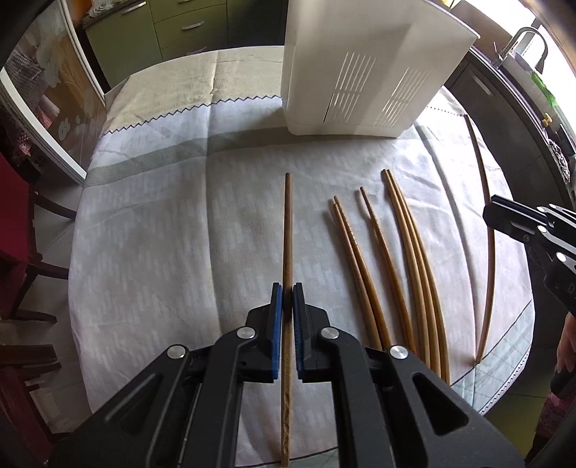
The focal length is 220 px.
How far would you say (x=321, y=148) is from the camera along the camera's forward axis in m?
0.192

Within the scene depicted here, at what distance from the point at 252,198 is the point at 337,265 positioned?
0.083 meters

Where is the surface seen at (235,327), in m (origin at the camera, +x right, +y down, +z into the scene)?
(-0.035, 0.063, 0.142)

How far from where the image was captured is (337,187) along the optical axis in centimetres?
18.2

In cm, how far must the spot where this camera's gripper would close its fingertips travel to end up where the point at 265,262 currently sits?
3.4

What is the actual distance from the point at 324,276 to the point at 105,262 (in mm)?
183

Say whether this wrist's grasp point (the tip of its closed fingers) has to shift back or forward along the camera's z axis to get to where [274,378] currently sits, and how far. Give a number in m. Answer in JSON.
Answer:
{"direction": "back", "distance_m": 0.064}

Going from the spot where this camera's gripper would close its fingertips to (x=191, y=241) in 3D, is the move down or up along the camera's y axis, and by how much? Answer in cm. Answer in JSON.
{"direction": "up", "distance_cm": 3.1}

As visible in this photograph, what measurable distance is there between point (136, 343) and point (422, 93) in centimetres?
31.6

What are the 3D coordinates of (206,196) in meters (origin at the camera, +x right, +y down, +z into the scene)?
(-0.064, -0.031, 0.167)

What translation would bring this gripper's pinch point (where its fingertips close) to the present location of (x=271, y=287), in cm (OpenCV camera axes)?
(-1.0, 0.1, 2.2)

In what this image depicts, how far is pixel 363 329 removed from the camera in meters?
0.150

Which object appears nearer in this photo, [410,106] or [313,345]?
[313,345]

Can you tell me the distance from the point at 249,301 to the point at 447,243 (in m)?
0.193

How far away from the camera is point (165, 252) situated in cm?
15.1

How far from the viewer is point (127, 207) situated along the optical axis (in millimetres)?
157

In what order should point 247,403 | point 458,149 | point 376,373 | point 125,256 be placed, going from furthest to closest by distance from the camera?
point 458,149, point 125,256, point 247,403, point 376,373

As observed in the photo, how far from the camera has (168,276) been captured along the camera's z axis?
0.147 metres

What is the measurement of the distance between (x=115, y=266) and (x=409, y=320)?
24.5cm

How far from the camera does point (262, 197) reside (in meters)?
0.172

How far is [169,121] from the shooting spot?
0.188 meters

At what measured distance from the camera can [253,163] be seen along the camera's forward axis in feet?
0.591

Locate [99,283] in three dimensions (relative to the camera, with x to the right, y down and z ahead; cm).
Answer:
(-15.9, 4.0, 13.6)

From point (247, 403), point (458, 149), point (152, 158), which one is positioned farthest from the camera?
point (458, 149)

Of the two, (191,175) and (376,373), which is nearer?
(376,373)

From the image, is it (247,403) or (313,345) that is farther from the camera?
(247,403)

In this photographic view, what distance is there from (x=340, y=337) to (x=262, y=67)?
30.5cm
